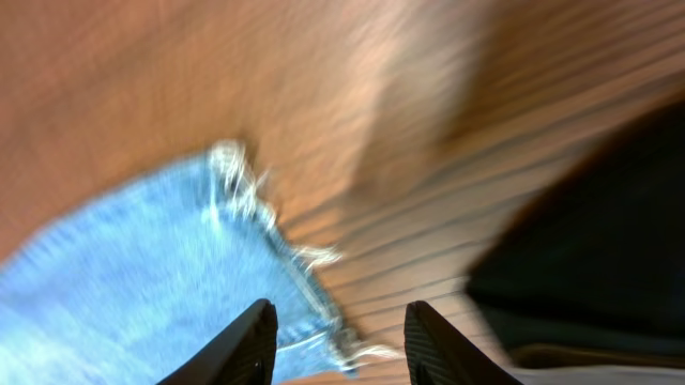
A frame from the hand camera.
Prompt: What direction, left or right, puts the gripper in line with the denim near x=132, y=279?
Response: left

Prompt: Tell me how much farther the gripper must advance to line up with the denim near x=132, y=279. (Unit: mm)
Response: 97 millimetres

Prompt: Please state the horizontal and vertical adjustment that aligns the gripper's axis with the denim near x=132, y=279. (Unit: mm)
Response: left by 128 millimetres; down by 66 millimetres

